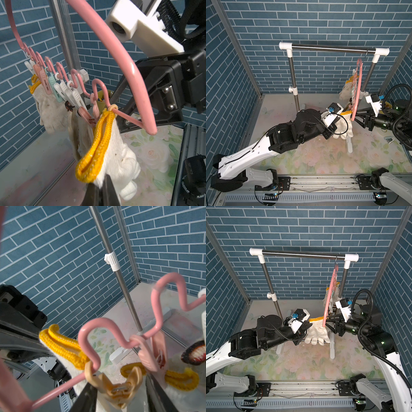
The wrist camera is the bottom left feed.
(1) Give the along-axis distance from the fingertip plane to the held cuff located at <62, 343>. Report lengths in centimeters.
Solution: Approx. 2.2 centimeters
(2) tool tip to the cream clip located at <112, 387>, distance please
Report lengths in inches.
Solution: Approx. 0.5 inches
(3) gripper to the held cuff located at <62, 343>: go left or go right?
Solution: Left
